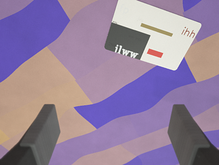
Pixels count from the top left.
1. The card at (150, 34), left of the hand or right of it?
right
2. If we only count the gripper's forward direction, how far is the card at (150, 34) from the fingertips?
98 mm
